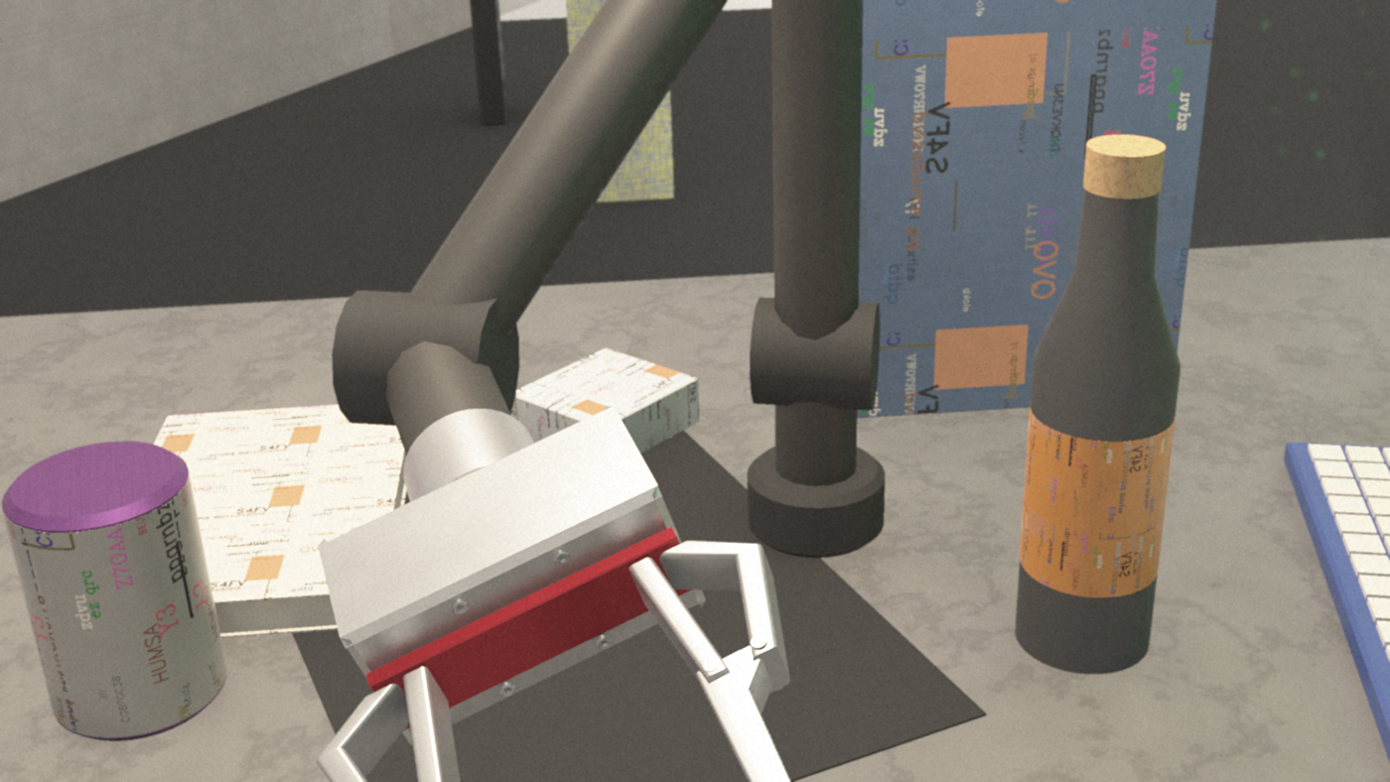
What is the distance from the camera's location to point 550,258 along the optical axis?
61.3 centimetres

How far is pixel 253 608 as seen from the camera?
2.385 feet

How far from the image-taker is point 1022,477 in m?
0.850

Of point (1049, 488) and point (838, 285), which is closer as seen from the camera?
point (1049, 488)

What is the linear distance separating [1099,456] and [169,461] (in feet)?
1.274

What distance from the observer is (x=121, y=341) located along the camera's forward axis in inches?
41.78

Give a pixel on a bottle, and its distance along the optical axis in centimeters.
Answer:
(1100, 430), 63.5 centimeters

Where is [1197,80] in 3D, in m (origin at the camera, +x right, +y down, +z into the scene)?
(0.274, -0.169, 0.849)

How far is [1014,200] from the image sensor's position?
0.870m

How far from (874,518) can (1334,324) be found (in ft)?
1.402

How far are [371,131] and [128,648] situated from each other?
3420 mm

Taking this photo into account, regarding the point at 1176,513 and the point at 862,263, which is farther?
the point at 862,263

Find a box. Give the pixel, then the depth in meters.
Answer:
(617, 383), 0.904 meters

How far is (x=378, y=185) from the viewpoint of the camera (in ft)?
11.541

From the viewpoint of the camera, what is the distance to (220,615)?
28.62 inches

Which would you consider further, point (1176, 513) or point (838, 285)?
point (1176, 513)

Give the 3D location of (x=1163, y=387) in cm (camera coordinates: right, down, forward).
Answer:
(19.0, -0.1, 63.2)

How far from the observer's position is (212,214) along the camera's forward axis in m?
3.361

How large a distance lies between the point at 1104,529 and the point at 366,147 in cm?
335.3
